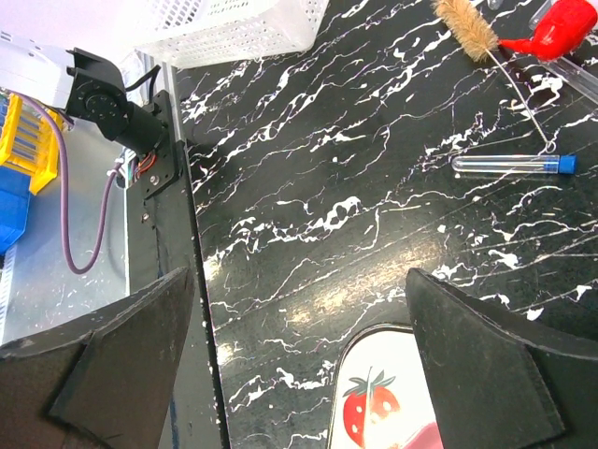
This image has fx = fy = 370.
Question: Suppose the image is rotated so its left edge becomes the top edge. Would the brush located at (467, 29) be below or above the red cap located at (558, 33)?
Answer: Above.

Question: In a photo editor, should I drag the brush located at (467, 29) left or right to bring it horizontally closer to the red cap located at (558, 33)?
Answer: Right.

